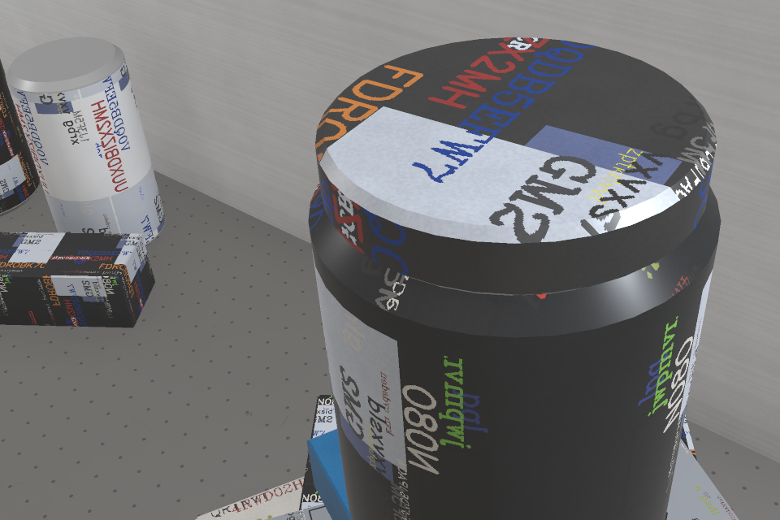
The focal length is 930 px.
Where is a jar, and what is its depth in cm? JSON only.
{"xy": [513, 279], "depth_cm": 16.0}
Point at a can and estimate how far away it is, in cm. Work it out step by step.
Pixel: (87, 137)
Edge pixels: (34, 159), (143, 132)
Apparent size = √((143 - 34)² + (159 - 132)²) = 112 px
Actual size ≈ 6.4 cm
Distance = focal length · actual size / apparent size = 930 · 6.4 / 112 = 53.1 cm
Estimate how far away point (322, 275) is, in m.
0.188
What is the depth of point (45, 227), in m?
0.613
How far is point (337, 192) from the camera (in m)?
0.173
